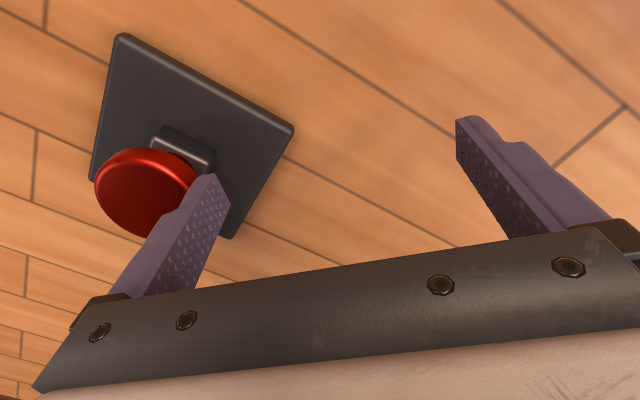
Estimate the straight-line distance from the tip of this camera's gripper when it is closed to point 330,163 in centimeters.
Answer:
7.5

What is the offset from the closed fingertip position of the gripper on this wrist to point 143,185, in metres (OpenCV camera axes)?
(-0.095, 0.009, 0.012)

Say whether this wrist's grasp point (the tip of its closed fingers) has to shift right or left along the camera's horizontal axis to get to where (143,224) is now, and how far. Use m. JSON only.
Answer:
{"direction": "left", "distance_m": 0.104}

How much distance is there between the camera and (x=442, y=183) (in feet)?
0.762

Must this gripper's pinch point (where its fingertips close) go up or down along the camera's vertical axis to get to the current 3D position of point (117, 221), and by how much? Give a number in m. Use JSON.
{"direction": "down", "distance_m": 0.028}

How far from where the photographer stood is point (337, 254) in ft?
0.908

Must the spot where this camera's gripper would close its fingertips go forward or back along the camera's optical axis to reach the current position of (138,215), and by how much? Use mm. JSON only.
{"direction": "forward", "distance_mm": 24}

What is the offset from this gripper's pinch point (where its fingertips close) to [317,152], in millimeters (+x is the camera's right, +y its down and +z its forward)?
(-7, -16, 69)

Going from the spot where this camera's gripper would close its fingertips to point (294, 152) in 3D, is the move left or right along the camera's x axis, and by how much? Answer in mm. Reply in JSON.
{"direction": "left", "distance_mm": 23}

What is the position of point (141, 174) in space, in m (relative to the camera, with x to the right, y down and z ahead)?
(-0.089, -0.013, 0.160)

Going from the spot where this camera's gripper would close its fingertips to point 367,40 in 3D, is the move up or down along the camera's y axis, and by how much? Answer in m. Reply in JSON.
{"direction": "up", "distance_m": 0.073}

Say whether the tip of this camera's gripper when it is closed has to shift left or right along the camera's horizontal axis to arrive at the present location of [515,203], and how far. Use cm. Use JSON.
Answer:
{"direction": "right", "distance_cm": 5.1}

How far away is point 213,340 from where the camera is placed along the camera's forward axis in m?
0.060

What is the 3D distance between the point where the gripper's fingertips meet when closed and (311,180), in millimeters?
83

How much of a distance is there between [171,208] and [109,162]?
36 millimetres

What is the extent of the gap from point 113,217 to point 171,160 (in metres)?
0.050

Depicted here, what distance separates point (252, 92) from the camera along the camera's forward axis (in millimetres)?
199

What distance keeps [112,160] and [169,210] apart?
3.6 centimetres

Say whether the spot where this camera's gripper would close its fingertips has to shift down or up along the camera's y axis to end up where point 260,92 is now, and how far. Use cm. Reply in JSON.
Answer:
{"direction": "up", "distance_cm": 5.0}

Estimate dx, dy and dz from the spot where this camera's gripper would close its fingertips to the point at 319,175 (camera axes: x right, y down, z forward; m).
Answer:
(-0.006, -0.001, 0.080)
